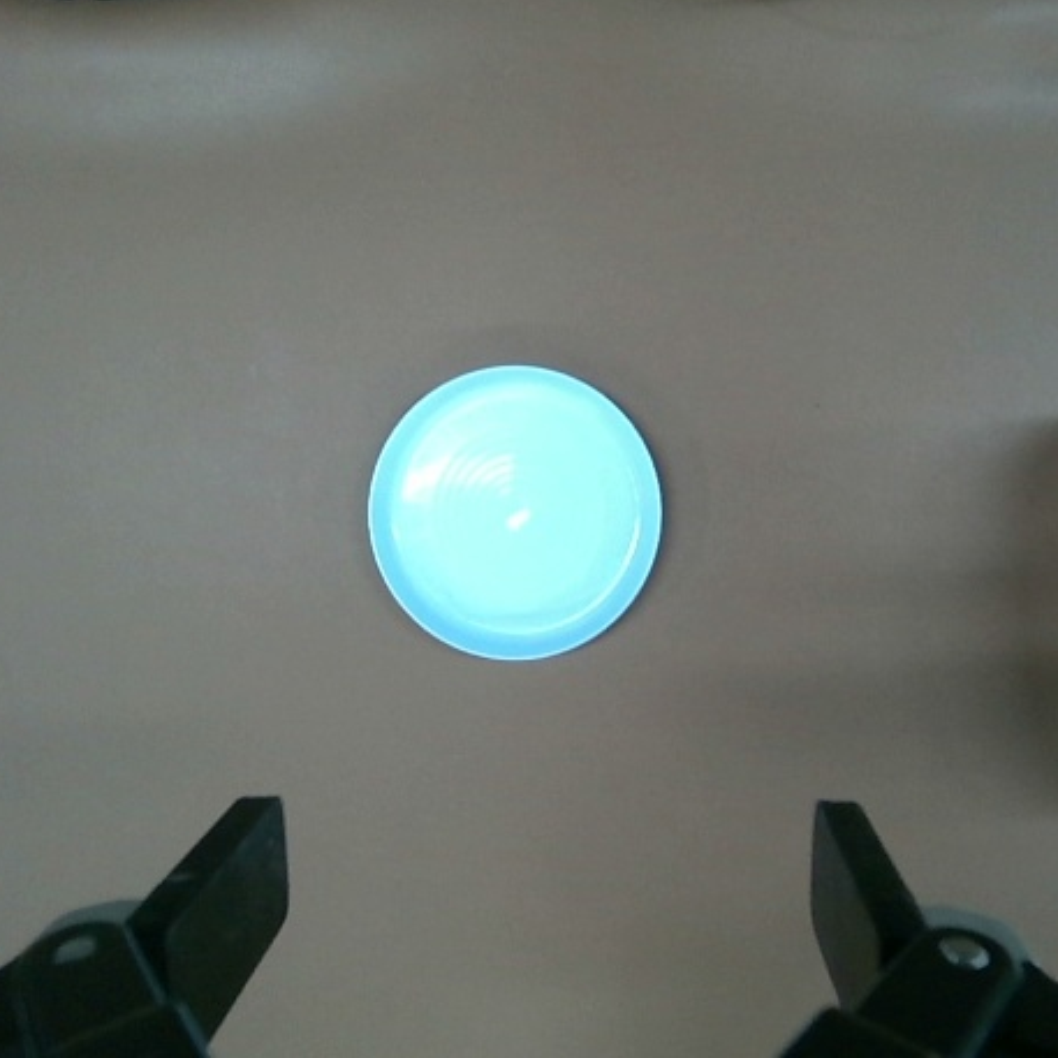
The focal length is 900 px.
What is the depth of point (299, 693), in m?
0.586
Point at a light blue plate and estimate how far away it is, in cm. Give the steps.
Location: (512, 485)
Edges: (515, 366), (515, 658)
Apparent size = 658 - 366 = 292 px
Physical size ≈ 18.5 cm
Depth = focal length · physical size / apparent size = 900 · 18.5 / 292 = 57.0 cm
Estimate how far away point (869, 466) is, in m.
0.579
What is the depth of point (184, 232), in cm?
59.0
